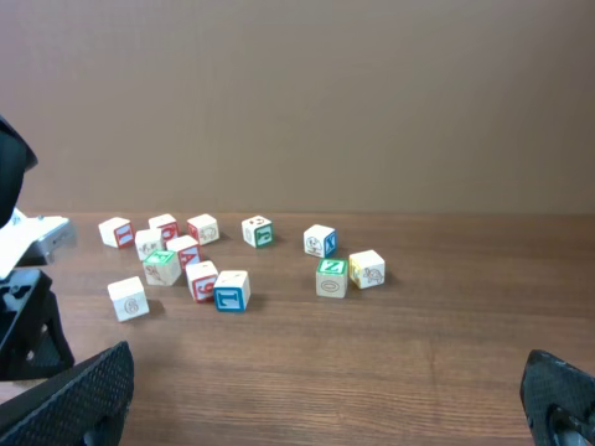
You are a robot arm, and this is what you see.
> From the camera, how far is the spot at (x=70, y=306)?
I'd estimate 45.0 centimeters.
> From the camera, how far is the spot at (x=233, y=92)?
I'd estimate 58.1 centimeters.
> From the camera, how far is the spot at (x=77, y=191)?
I'd estimate 69.0 centimeters.
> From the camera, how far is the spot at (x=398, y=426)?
I'd estimate 28.7 centimeters.
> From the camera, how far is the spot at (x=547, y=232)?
I'd estimate 54.0 centimeters.
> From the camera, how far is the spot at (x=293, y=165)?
I'd estimate 61.8 centimeters.
